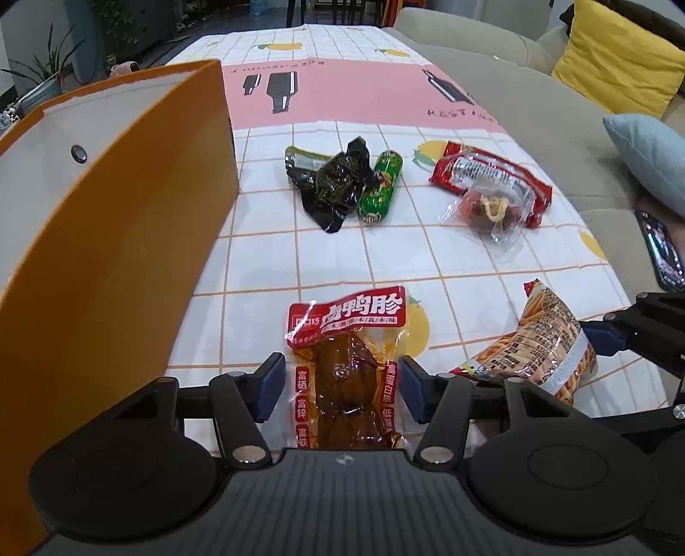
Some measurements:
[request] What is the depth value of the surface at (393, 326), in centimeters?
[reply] 15.2 centimeters
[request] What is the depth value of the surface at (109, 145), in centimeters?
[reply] 9.5 centimeters
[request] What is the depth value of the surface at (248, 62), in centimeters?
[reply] 48.5 centimeters
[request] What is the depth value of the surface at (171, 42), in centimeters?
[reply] 239.1 centimeters
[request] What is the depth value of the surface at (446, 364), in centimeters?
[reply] 18.0 centimeters
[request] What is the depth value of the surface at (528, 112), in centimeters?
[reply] 44.3 centimeters
